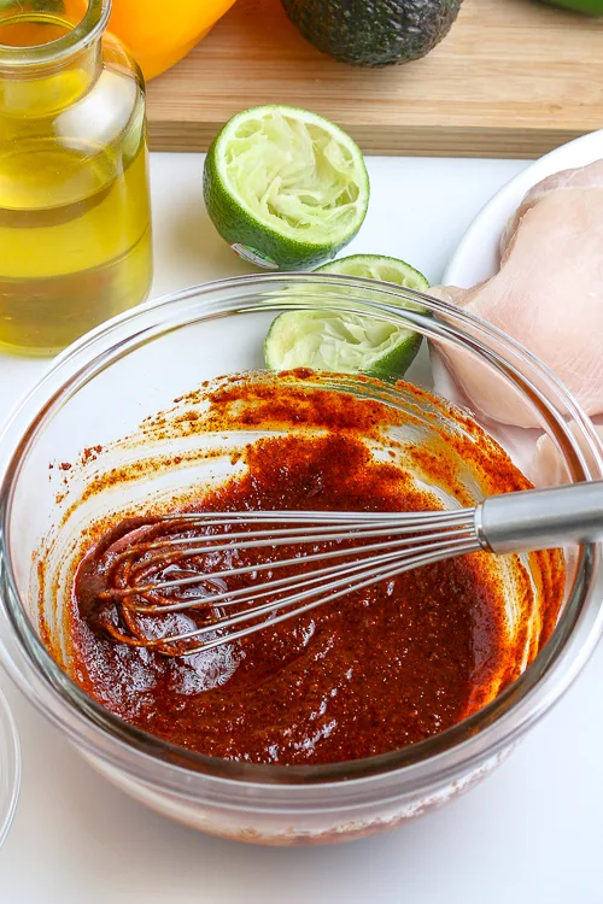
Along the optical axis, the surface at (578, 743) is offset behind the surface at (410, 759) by seventy-nine millimetres.
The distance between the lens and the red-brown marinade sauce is four hundred fifty-one millimetres.
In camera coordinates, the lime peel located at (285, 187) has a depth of five hundred sixty-two millimetres.
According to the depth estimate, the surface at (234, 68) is six hundred six millimetres from the camera.
